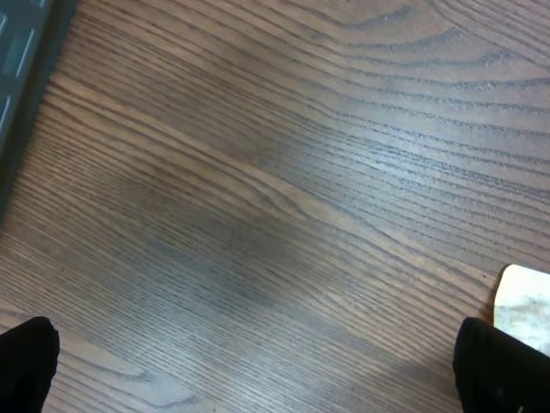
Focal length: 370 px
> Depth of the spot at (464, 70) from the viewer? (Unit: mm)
Maybe 225 mm.
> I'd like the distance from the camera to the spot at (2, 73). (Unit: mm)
Depth: 172 mm.
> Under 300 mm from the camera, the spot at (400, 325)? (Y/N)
Y
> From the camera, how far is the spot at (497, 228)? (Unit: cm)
Roughly 23.7 cm from the viewpoint.
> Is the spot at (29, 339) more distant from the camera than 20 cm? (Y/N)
N
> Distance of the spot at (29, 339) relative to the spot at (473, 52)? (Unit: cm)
It comes to 25.3 cm.
